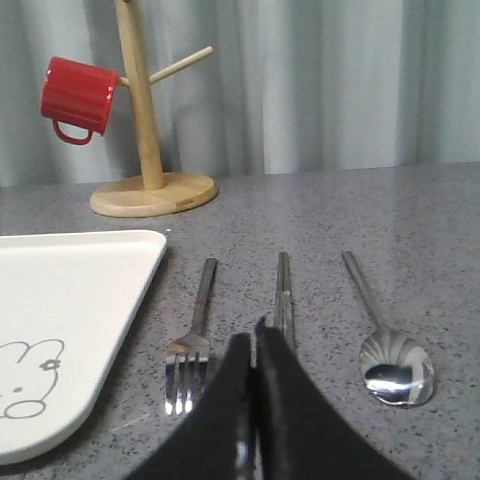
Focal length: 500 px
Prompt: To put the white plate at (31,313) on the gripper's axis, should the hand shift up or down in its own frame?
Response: down

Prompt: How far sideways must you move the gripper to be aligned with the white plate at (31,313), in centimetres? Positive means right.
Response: -15.7

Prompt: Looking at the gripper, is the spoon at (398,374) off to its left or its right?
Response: right

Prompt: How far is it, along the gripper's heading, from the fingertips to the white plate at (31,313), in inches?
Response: 8.4

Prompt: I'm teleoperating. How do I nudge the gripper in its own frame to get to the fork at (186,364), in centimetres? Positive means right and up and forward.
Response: -3.6, -8.8, 12.5

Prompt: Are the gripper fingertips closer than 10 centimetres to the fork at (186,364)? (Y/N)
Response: N

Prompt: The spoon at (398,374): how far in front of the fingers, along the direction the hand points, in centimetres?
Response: 11.9

